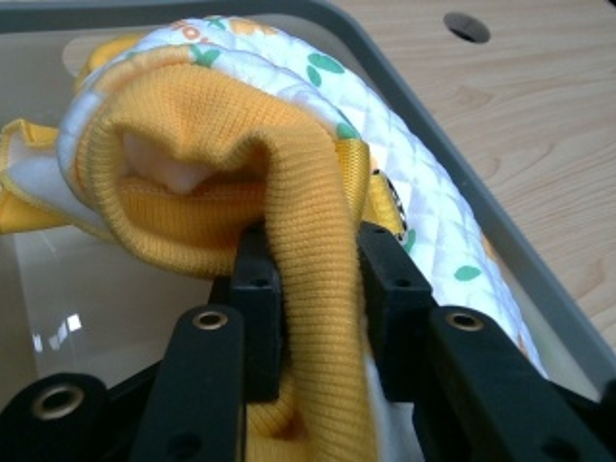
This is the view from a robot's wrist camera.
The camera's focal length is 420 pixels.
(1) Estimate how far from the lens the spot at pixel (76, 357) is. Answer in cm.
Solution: Roughly 17.2 centimetres from the viewpoint.
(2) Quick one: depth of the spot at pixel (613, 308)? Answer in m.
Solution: 0.281 metres from the camera.
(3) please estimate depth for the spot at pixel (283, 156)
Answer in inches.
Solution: Approximately 3.3 inches.
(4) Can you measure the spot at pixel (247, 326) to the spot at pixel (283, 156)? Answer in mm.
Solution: That's roughly 34 millimetres.
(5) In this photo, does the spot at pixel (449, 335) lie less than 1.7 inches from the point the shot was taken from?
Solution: Nope
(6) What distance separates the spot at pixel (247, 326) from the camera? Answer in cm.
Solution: Estimated at 7.6 centimetres.
